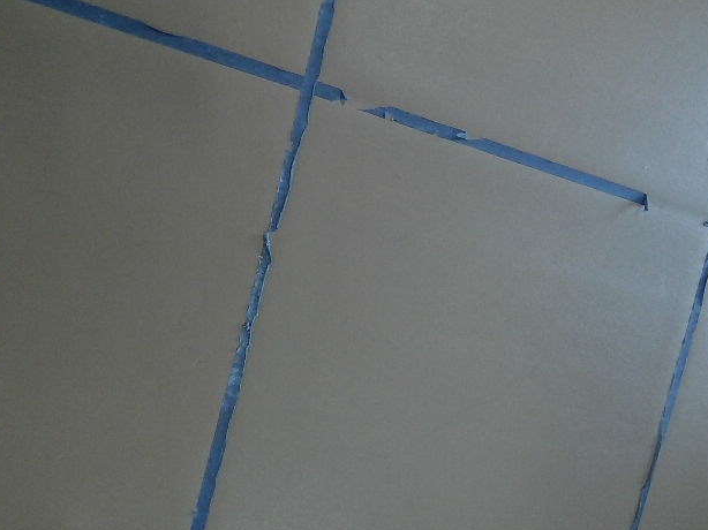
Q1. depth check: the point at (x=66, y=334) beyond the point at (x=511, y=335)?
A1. Nope

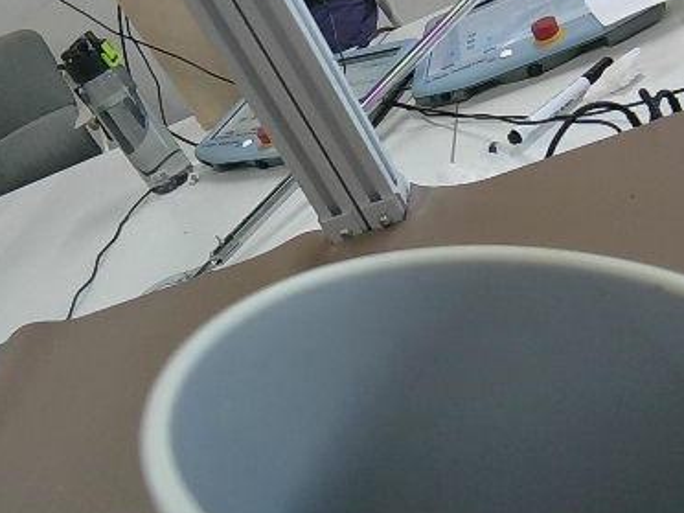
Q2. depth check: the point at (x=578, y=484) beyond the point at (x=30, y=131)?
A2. Nope

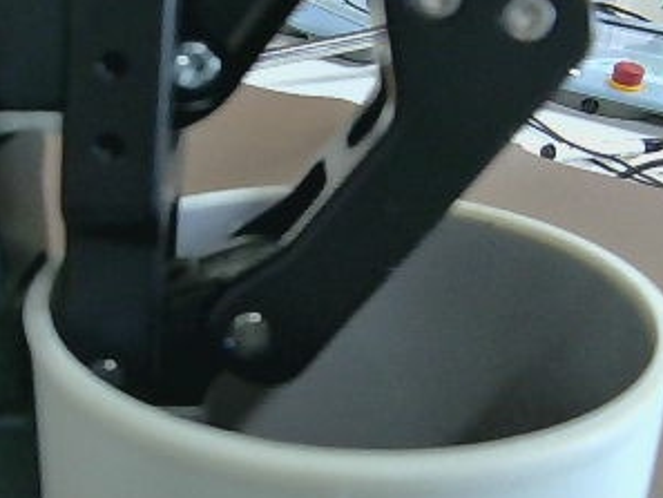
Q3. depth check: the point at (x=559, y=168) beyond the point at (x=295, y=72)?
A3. Nope

